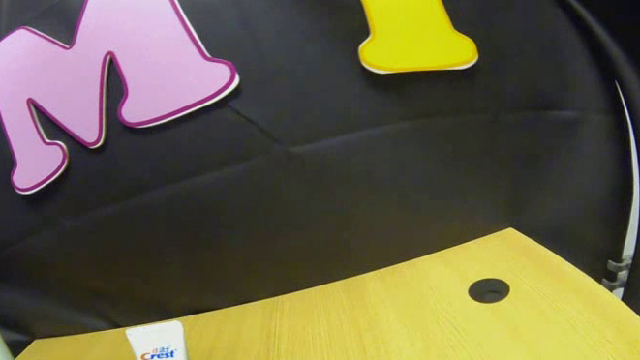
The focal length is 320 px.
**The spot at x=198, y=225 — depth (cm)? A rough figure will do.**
42

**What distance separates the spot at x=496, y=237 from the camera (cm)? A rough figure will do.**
46

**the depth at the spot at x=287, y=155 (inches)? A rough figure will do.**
16

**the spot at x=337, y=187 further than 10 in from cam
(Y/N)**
Y.

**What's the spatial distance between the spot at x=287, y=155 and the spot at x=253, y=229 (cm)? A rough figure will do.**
13

